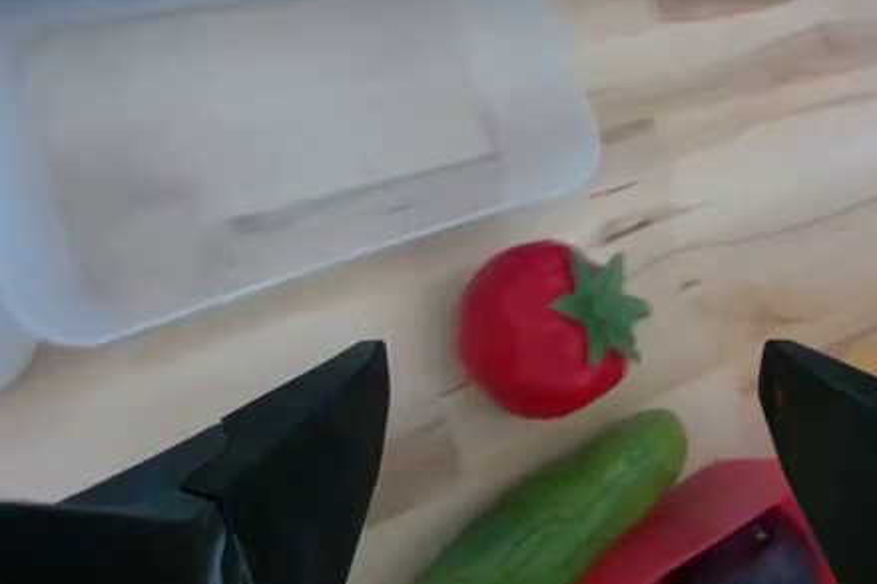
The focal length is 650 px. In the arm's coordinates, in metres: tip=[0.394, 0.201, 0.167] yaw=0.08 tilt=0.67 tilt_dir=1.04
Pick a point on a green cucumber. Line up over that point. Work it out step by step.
Green cucumber: at (507, 571)
Going straight down, the gripper lands at: (372, 380)
Offset right in the picture ≈ 0.043 m
Offset up in the picture ≈ -0.068 m
Picture right, in the arm's axes = (cos(yaw), sin(yaw)) = (cos(0.08), sin(0.08)) = (0.997, 0.080)
Picture up, in the arm's axes = (-sin(yaw), cos(yaw)) = (-0.080, 0.997)
Move = offset right · picture right + offset up · picture up = 0.043 · (0.997, 0.080) + (-0.068) · (-0.080, 0.997) = (0.048, -0.064) m
New position = tip + move = (0.394, 0.201) + (0.048, -0.064) = (0.442, 0.137) m
Length of the move = √(0.048² + (-0.064)²) = 0.080 m
Lined up to begin with (within 0.02 m)? 0.080 ≥ 0.02, so no
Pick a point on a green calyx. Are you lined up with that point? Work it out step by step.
Green calyx: at (600, 305)
Going straight down, the gripper lands at: (372, 380)
Offset right in the picture ≈ 0.069 m
Offset up in the picture ≈ 0.027 m
Picture right, in the arm's axes = (cos(yaw), sin(yaw)) = (cos(0.08), sin(0.08)) = (0.997, 0.080)
Picture up, in the arm's axes = (-sin(yaw), cos(yaw)) = (-0.080, 0.997)
Move = offset right · picture right + offset up · picture up = 0.069 · (0.997, 0.080) + 0.027 · (-0.080, 0.997) = (0.067, 0.032) m
New position = tip + move = (0.394, 0.201) + (0.067, 0.032) = (0.461, 0.233) m
Length of the move = √(0.067² + 0.032²) = 0.074 m
Lined up (within 0.02 m)? 0.074 ≥ 0.02, so no
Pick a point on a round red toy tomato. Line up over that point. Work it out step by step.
Round red toy tomato: at (547, 315)
Going straight down, the gripper lands at: (372, 380)
Offset right in the picture ≈ 0.047 m
Offset up in the picture ≈ 0.022 m
Picture right, in the arm's axes = (cos(yaw), sin(yaw)) = (cos(0.08), sin(0.08)) = (0.997, 0.080)
Picture up, in the arm's axes = (-sin(yaw), cos(yaw)) = (-0.080, 0.997)
Move = offset right · picture right + offset up · picture up = 0.047 · (0.997, 0.080) + 0.022 · (-0.080, 0.997) = (0.045, 0.026) m
New position = tip + move = (0.394, 0.201) + (0.045, 0.026) = (0.439, 0.227) m
Length of the move = √(0.045² + 0.026²) = 0.052 m
Lined up to begin with (within 0.02 m)? 0.052 ≥ 0.02, so no
